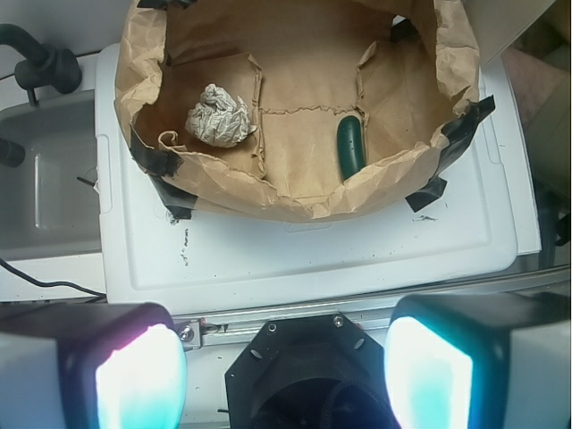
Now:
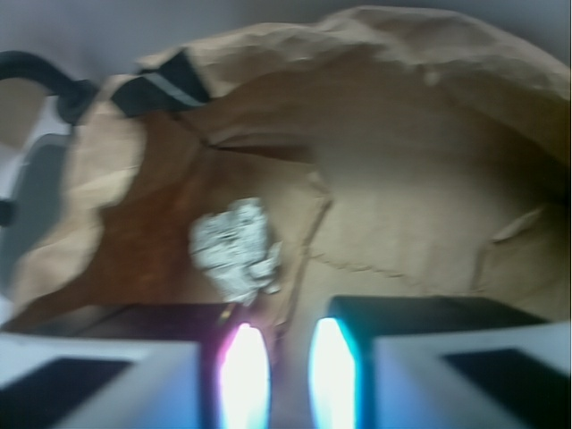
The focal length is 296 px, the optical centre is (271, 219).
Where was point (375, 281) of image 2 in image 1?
[305, 114]
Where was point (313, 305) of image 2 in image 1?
[275, 139]
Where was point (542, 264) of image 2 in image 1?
[389, 76]
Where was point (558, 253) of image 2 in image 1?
[395, 67]
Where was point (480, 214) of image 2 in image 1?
[349, 61]
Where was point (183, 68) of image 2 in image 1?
out of view
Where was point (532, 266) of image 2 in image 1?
[384, 78]
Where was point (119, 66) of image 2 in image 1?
[67, 28]
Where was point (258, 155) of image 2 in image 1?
[206, 62]
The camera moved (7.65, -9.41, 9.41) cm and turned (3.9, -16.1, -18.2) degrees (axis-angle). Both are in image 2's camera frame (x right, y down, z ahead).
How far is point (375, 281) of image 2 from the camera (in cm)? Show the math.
Same point in image 1: (305, 114)
Lens distortion: small
With the camera's turn undone = (305, 114) rotated by (-3.9, 16.1, 18.2) degrees = (423, 158)
Parallax in y = 158 − 281 = -123 px
Pixels from centre = 158 − 219 = -61 px
Depth = (focal length × move down − pixels from centre × move ahead) / parallax = (296 × (-9.41) − (-61) × 9.41) / (-123) = (-2785.36 − (-574.01)) / (-123) = -2211.35 / (-123) = 18.0 cm
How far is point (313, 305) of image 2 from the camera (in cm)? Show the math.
Same point in image 1: (275, 139)
Lens distortion: small
With the camera's turn undone = (275, 139) rotated by (-3.9, 16.1, 18.2) degrees = (382, 175)
Parallax in y = 175 − 305 = -130 px
Pixels from centre = 175 − 219 = -44 px
Depth = (focal length × move down − pixels from centre × move ahead) / parallax = (296 × (-9.41) − (-44) × 9.41) / (-130) = (-2785.36 − (-414.04)) / (-130) = -2371.32 / (-130) = 18.2 cm
